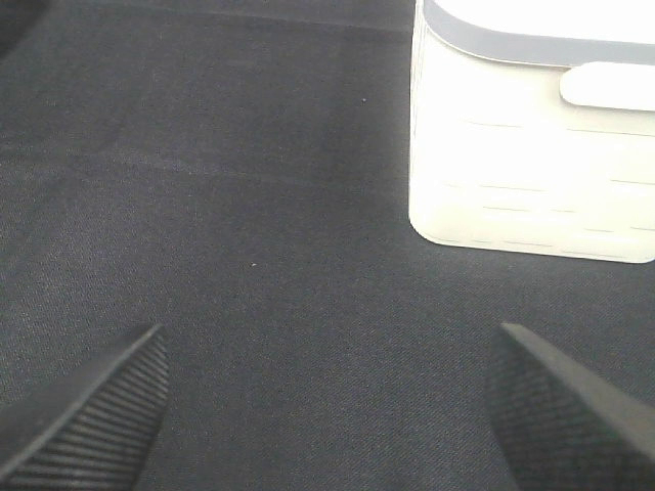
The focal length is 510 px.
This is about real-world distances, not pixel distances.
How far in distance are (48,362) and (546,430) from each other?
380 mm

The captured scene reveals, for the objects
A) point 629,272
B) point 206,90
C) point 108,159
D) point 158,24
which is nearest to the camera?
point 629,272

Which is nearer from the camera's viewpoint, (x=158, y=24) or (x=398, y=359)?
(x=398, y=359)

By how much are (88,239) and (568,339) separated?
403 mm

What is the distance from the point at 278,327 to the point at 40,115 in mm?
375

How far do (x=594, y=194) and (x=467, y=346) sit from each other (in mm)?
141

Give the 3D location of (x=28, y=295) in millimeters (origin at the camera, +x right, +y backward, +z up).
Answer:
(-241, -416, -54)

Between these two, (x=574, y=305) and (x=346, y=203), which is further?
(x=346, y=203)

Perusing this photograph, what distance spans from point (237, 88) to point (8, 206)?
0.865 ft

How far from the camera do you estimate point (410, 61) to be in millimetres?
625

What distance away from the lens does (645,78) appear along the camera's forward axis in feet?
0.91

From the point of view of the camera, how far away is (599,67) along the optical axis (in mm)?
277

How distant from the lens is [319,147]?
529 mm

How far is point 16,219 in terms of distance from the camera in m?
0.47

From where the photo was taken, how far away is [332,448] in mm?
341

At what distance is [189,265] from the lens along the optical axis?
434mm

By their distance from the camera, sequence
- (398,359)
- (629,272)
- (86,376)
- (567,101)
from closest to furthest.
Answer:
(86,376)
(567,101)
(398,359)
(629,272)

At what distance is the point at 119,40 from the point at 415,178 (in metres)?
0.45

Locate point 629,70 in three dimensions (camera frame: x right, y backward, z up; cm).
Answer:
(16.1, -27.6, 8.4)

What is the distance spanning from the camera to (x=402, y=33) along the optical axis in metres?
0.67

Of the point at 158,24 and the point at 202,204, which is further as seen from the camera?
the point at 158,24

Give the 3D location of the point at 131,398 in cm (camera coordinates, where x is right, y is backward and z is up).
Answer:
(-3.8, -10.0, -3.3)

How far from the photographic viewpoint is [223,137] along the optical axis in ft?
1.76
